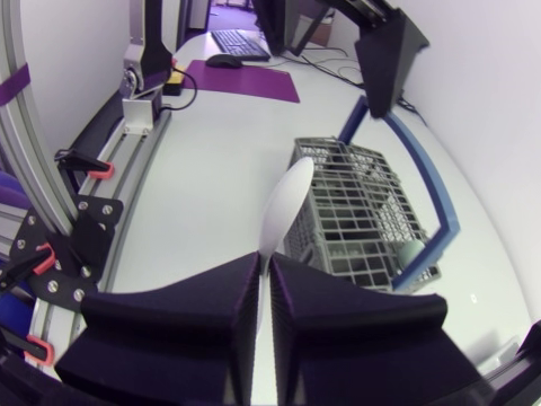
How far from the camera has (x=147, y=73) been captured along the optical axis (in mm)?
350

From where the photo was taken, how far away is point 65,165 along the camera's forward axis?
11.51 inches

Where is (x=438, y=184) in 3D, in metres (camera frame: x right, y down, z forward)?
(0.139, -0.014, 0.178)

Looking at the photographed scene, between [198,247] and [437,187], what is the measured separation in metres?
0.292

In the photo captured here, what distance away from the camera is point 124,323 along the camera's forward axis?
0.125 feet

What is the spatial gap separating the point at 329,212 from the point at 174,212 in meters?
0.227

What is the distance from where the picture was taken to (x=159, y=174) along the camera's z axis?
40.5cm

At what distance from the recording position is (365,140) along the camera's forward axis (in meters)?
0.632

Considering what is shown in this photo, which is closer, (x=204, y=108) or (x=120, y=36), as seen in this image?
(x=204, y=108)

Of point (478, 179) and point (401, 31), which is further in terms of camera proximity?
point (478, 179)

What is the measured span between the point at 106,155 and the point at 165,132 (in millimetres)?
150

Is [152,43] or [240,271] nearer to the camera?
[240,271]

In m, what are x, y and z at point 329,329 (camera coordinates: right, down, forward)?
(0.010, 0.022, 0.039)

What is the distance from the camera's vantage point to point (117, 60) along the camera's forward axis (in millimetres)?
1702

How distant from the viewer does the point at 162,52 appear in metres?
0.353

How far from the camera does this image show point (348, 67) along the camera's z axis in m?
1.115

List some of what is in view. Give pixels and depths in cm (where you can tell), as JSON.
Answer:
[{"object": "spoon", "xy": [289, 203]}, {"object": "basket", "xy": [369, 209], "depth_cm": 27.7}]

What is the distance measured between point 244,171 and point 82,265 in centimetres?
30.6
